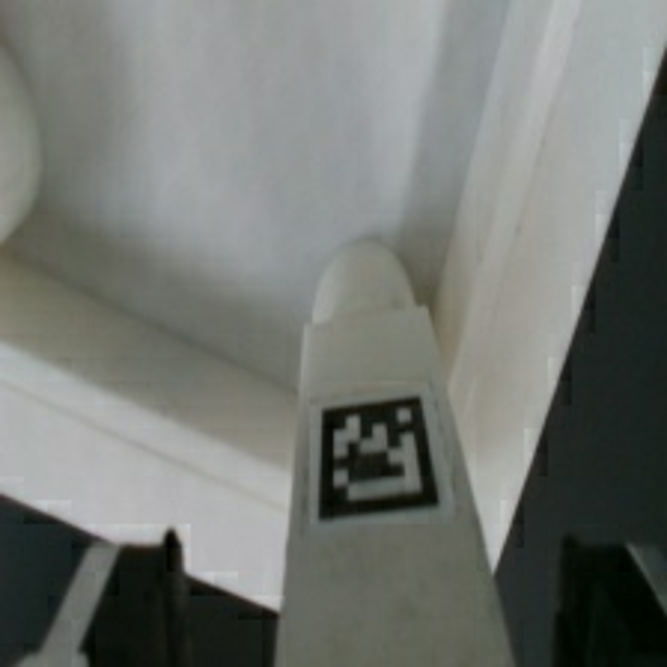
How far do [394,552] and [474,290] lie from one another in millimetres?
59

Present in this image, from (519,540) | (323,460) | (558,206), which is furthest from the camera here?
(519,540)

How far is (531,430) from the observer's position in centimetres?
12.7

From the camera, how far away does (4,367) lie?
125 millimetres

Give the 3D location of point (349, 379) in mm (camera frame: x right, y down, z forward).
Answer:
(2, 6, 99)

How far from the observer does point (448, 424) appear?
87 millimetres

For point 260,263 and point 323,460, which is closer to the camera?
point 323,460

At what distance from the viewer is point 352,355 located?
104 millimetres

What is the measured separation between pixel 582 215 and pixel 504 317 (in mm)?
22

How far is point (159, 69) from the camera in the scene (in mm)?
130

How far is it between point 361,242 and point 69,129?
3.35 inches

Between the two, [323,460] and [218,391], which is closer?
[323,460]

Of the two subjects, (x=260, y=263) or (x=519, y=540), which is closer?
(x=260, y=263)

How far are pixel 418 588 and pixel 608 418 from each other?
0.121 m

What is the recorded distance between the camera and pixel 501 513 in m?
0.134

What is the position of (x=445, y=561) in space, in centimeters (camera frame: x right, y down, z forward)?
(1.6, 1.9, 6.8)

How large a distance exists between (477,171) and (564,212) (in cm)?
2.3

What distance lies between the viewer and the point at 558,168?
0.111 metres

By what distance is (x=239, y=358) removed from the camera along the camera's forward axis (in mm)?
150

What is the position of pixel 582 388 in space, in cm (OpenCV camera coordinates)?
(8.0, 1.1, 15.5)

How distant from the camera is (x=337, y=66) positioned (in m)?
0.130

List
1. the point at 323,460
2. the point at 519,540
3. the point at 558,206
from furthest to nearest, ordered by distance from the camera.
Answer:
the point at 519,540 > the point at 558,206 > the point at 323,460

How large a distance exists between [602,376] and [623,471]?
2.4 centimetres
